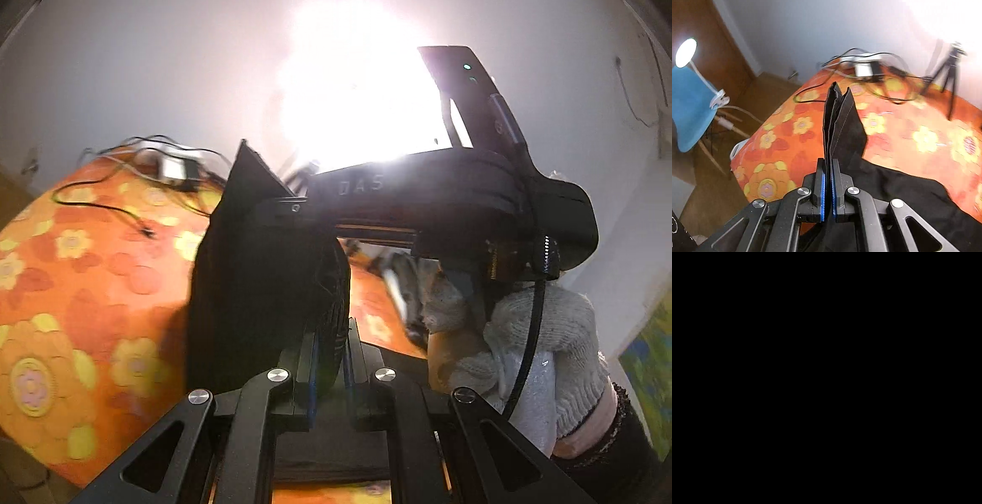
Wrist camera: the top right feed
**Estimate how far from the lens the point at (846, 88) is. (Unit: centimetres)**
44.8 cm.

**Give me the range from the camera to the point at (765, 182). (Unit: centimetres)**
33.5 cm.

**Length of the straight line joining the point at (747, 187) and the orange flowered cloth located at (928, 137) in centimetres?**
50.6 cm.

